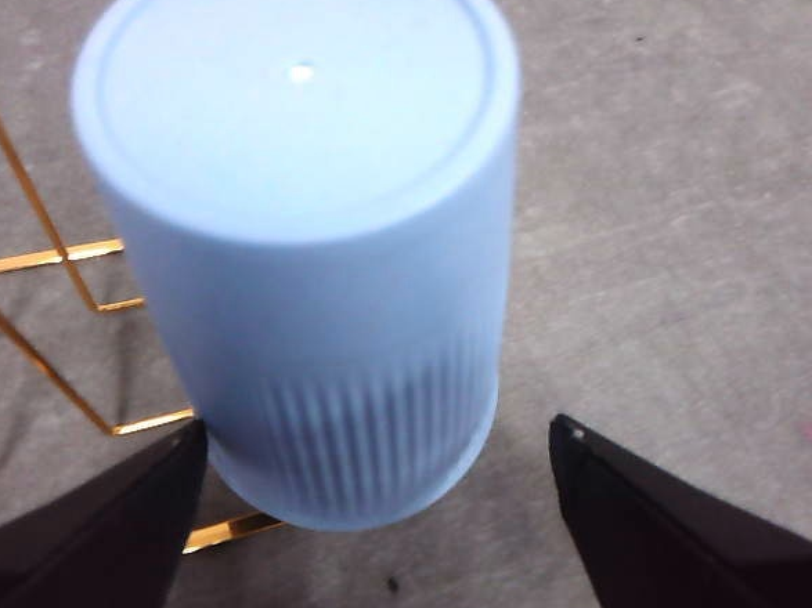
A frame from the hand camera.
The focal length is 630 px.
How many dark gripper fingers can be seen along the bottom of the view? Two dark gripper fingers are visible.
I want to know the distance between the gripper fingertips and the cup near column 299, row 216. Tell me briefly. That's about 0.071 meters.
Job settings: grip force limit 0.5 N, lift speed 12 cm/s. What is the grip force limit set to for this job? The grip force limit is set to 0.5 N.
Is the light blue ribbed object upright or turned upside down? It looks upside down, with its flat base facing up.
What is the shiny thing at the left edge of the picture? A gold-coloured wire rack or frame
